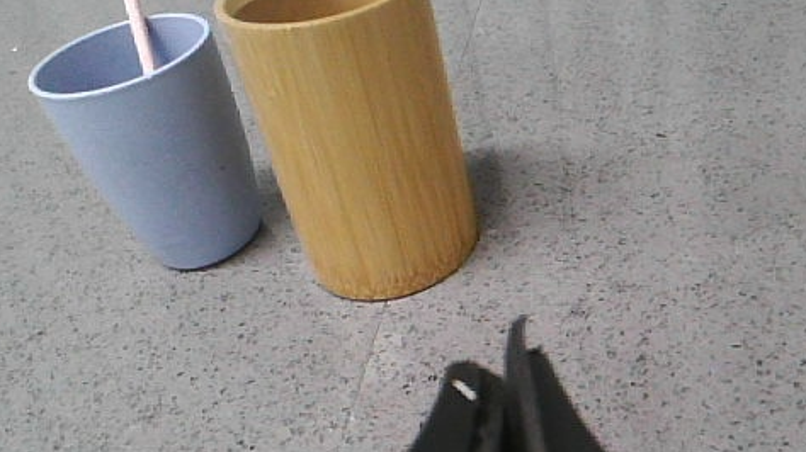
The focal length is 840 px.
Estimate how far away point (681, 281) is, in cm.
34.5
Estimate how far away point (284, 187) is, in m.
0.35
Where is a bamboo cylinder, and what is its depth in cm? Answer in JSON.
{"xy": [332, 31], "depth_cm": 29.6}
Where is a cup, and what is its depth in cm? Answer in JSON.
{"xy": [155, 138], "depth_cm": 35.3}
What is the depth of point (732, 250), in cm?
35.6
